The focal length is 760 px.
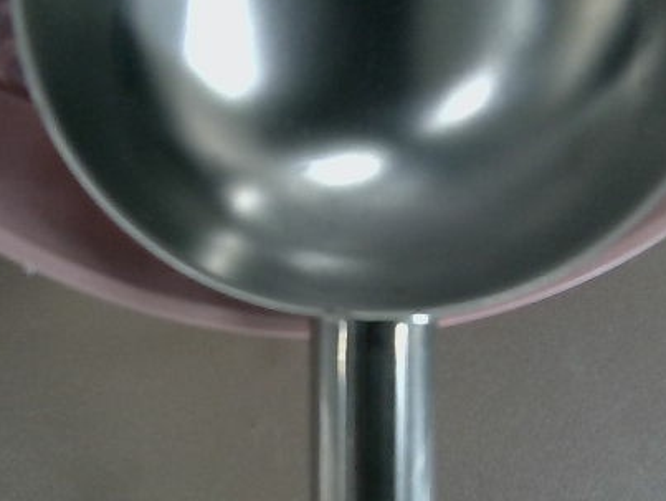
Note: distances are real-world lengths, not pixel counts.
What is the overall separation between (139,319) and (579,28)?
14.1 centimetres

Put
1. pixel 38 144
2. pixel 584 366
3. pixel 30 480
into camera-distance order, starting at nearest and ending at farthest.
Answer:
1. pixel 38 144
2. pixel 30 480
3. pixel 584 366

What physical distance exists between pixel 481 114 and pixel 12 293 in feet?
0.465

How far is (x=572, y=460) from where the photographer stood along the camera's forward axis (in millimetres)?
254

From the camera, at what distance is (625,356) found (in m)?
0.248

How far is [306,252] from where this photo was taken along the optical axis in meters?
0.115

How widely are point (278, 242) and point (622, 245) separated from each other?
0.057m

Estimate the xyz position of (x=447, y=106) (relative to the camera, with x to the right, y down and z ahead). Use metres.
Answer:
(0.018, -0.023, 0.124)

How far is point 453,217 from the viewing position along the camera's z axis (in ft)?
0.390

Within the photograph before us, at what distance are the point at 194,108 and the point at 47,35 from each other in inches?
0.94

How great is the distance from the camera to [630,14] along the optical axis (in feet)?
0.393

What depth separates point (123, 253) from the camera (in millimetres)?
118

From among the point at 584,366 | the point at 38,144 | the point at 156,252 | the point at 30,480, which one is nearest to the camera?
the point at 156,252

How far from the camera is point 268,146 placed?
0.122 m

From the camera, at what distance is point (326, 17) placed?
0.406 ft

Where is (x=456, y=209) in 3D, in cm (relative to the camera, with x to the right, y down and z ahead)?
(1.9, -0.6, 11.9)

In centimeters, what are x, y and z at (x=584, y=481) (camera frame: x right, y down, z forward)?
(8.4, 7.8, 25.7)

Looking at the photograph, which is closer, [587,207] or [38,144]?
[587,207]

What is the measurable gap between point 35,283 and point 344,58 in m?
0.123

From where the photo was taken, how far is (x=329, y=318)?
0.102 meters

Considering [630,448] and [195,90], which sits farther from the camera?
[630,448]

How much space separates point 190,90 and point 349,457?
62 mm

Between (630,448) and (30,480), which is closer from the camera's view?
(30,480)
